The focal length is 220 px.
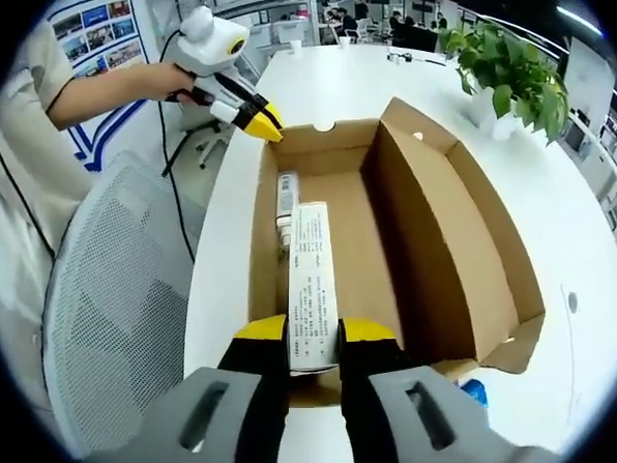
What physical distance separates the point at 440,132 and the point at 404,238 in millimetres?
193

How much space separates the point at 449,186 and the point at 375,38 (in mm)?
5365

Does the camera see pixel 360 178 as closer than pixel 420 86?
Yes

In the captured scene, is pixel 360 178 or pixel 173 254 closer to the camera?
pixel 173 254

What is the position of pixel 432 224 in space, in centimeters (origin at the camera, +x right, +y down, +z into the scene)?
(10.7, -0.5, 16.8)

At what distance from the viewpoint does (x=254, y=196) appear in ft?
1.058

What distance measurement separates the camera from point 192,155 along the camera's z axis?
1.737m

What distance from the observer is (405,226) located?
22.1 centimetres

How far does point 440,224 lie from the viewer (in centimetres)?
15.9

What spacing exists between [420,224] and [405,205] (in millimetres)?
36

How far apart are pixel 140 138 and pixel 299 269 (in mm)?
1909

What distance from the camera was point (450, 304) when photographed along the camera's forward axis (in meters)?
0.139

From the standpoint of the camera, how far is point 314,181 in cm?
31.7

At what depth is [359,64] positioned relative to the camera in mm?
697

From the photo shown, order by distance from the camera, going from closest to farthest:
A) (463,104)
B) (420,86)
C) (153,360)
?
(153,360), (463,104), (420,86)

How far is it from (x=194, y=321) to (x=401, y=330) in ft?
0.776

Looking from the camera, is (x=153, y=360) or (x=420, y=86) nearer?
(x=153, y=360)

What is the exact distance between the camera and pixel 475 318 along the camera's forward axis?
0.116 meters

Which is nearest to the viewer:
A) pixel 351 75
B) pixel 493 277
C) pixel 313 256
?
pixel 313 256

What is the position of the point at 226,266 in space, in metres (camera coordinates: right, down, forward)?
(-0.105, 0.045, 0.262)

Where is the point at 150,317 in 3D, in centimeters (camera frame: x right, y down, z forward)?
(-20.0, 11.1, 20.7)

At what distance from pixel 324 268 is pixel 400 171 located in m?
0.158

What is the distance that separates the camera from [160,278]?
0.780ft
